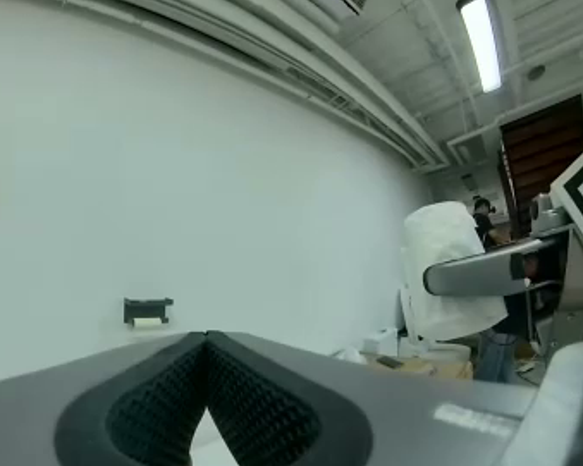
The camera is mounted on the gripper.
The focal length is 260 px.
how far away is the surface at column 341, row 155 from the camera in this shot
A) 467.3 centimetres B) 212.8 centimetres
B
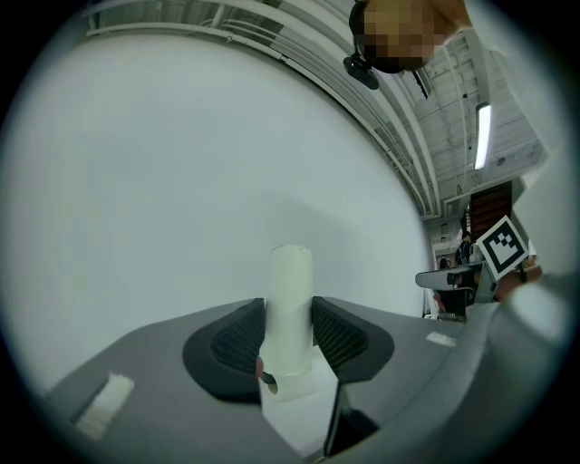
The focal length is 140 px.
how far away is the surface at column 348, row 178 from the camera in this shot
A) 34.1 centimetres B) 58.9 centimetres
B
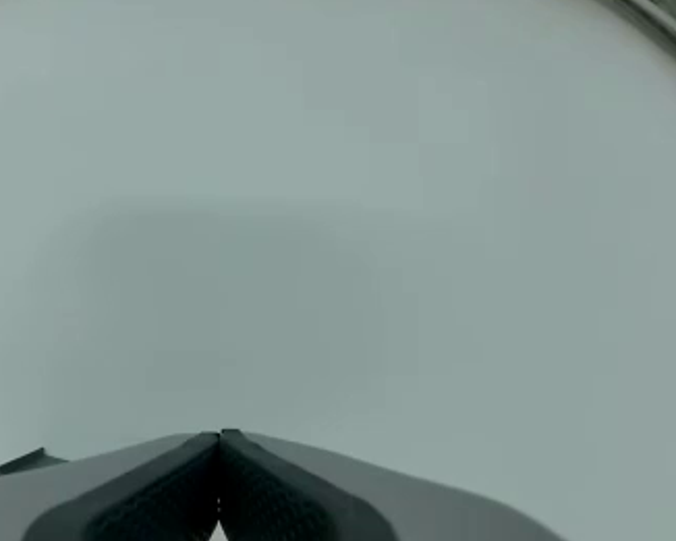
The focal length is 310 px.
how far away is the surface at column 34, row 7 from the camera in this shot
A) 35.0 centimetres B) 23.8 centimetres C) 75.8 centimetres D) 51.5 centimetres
A
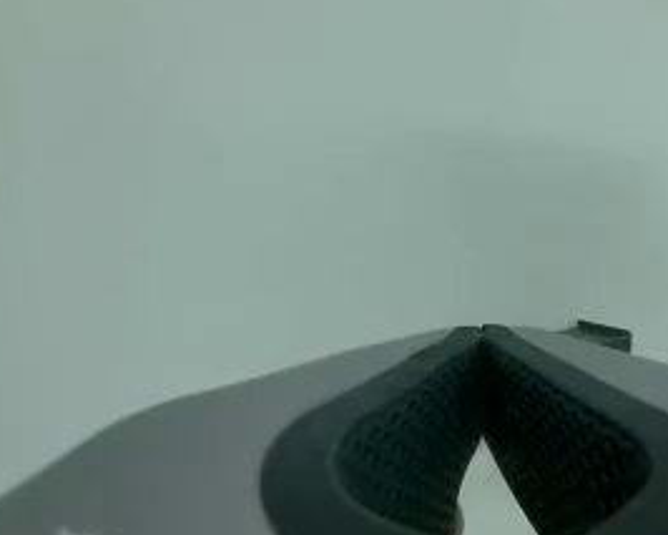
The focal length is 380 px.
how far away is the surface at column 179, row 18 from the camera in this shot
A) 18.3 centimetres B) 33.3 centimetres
B
